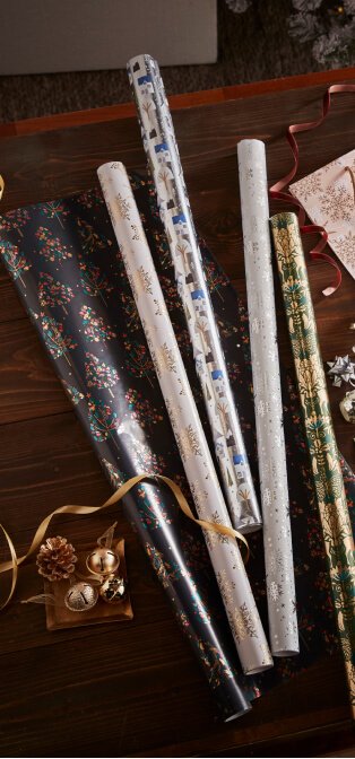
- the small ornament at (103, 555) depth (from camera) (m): 1.63
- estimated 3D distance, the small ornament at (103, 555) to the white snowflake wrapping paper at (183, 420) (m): 0.21
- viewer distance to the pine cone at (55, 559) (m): 1.62
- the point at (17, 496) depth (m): 1.69
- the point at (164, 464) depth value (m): 1.68
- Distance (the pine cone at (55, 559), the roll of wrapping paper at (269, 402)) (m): 0.36
